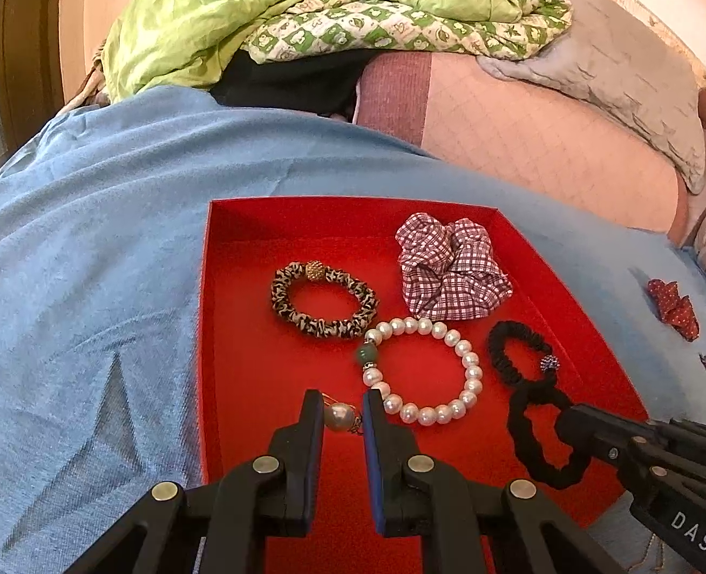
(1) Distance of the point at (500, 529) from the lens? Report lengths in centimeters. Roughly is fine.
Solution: 6 centimeters
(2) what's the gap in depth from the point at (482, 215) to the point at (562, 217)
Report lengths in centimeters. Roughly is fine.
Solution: 13 centimeters
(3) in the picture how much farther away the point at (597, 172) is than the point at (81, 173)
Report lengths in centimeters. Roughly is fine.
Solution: 22 centimeters
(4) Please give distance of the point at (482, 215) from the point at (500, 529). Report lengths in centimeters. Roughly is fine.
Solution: 25 centimeters
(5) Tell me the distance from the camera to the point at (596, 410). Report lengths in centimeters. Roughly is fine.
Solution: 12 centimeters
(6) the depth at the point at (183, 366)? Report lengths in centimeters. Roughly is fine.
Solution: 15 centimeters
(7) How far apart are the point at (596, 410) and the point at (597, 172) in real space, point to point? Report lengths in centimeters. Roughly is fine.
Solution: 55 centimeters
